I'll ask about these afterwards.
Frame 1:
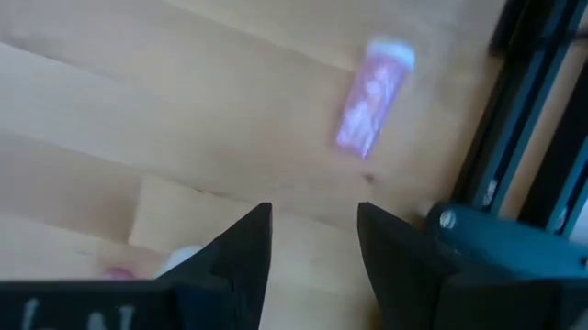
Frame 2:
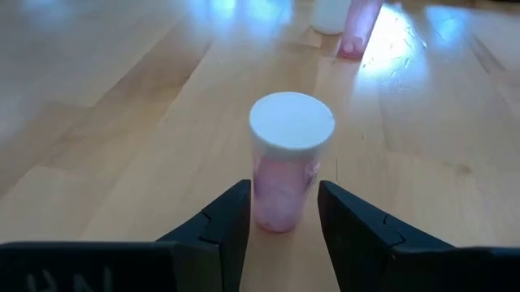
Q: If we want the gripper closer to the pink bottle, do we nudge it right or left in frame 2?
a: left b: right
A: b
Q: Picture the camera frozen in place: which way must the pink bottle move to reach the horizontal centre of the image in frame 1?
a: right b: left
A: b
